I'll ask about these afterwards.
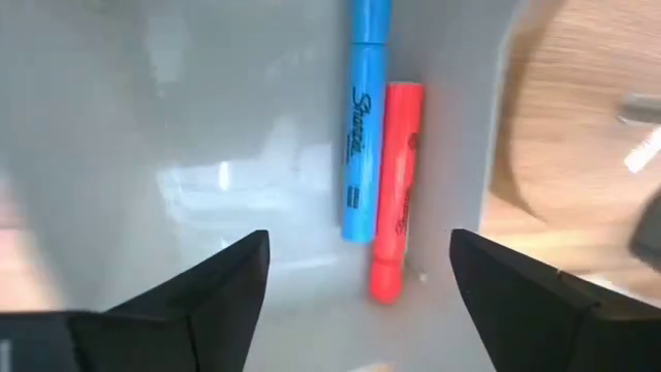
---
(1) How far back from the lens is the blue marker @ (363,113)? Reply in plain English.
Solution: The camera sees the blue marker @ (363,113) at a depth of 147 millimetres.
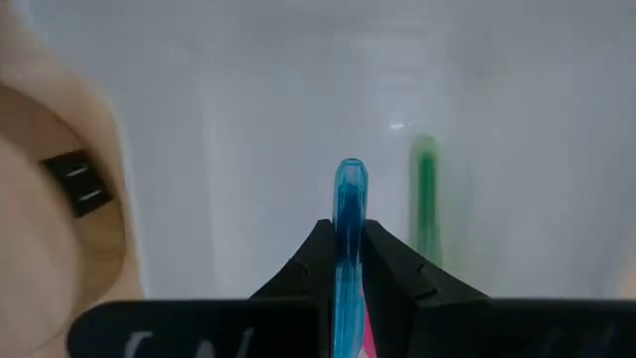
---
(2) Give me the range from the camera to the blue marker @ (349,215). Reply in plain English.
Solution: The blue marker @ (349,215) appears at a camera distance of 98 millimetres.
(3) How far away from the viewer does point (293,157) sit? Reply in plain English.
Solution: From where the picture was taken, point (293,157) is about 153 millimetres away.
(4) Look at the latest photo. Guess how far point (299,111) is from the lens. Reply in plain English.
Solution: In camera coordinates, point (299,111) has a depth of 146 millimetres.
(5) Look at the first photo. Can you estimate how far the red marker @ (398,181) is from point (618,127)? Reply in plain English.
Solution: The estimated distance from the red marker @ (398,181) to point (618,127) is 117 millimetres.
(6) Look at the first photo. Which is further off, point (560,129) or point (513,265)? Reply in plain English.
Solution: Comparing point (560,129) with point (513,265), the object at greater depth is point (560,129).
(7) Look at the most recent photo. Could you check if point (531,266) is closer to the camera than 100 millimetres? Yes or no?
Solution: No.
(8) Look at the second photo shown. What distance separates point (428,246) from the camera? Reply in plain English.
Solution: The estimated depth of point (428,246) from the camera is 163 millimetres.
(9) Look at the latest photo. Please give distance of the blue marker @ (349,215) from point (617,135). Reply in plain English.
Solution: A string stretched from the blue marker @ (349,215) to point (617,135) would measure 142 millimetres.
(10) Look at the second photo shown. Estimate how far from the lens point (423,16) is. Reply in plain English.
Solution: The picture puts point (423,16) at a depth of 130 millimetres.
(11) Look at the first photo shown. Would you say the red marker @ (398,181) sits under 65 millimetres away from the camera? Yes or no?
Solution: No.
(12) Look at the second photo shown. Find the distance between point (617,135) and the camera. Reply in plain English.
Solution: The z-distance from the camera to point (617,135) is 148 millimetres.
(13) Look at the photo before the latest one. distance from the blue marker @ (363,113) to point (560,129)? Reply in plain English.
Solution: A straight line from the blue marker @ (363,113) to point (560,129) would be 96 millimetres long.
